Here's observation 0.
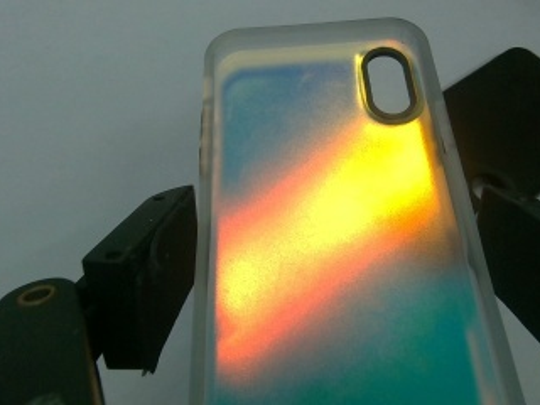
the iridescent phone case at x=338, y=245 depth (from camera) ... 9 cm
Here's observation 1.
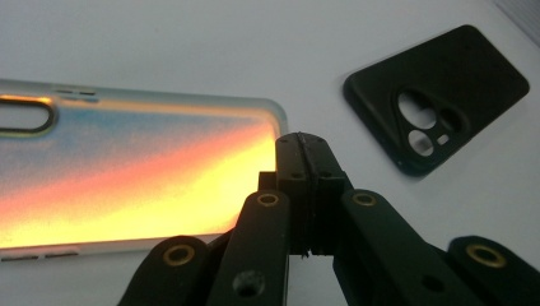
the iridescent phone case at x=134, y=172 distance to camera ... 13 cm
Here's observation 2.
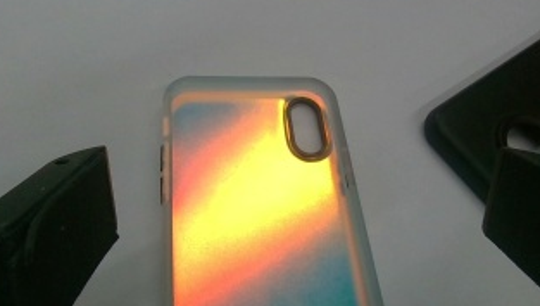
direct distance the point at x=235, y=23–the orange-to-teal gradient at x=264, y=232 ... 11 cm
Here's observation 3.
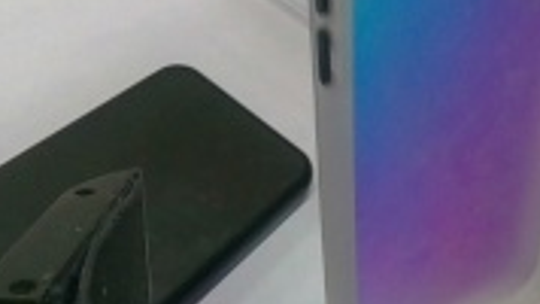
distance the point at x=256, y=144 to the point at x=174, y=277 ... 7 cm
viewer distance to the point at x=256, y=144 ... 26 cm
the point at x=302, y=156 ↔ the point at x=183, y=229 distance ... 6 cm
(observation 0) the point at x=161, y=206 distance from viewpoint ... 8 cm
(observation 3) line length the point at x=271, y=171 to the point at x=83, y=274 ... 17 cm
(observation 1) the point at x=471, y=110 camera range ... 19 cm
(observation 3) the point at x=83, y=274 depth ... 8 cm
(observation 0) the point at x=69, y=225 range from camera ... 18 cm
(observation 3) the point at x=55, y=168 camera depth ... 23 cm
